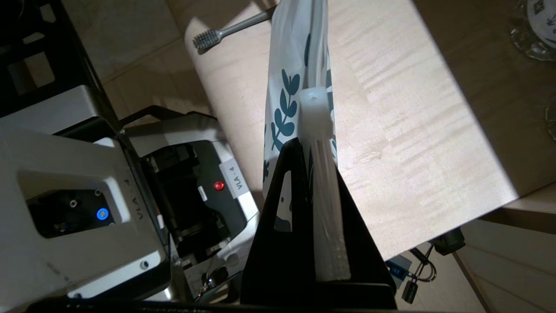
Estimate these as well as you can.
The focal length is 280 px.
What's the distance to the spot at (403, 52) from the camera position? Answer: roughly 25.1 cm
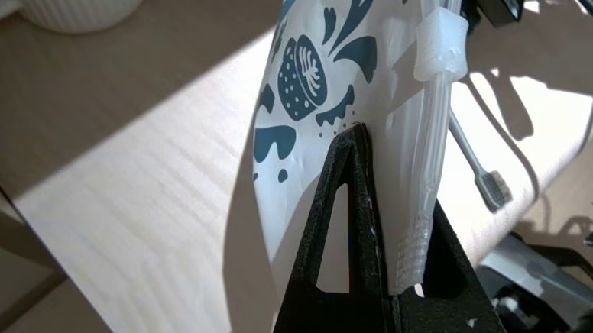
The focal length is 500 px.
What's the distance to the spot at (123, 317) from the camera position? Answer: roughly 27.0 cm
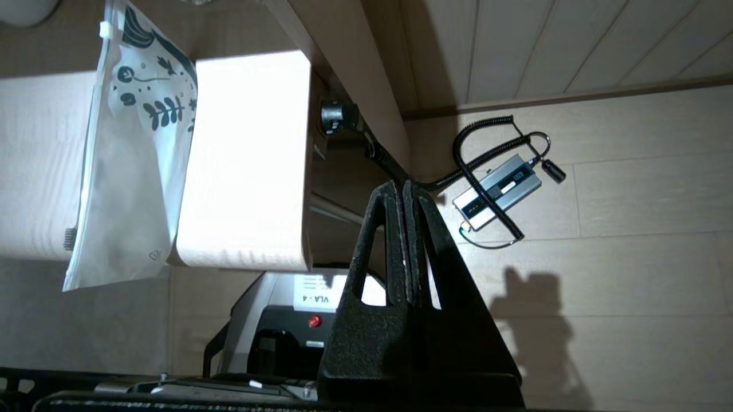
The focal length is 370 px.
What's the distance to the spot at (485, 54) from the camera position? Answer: roughly 76.2 cm
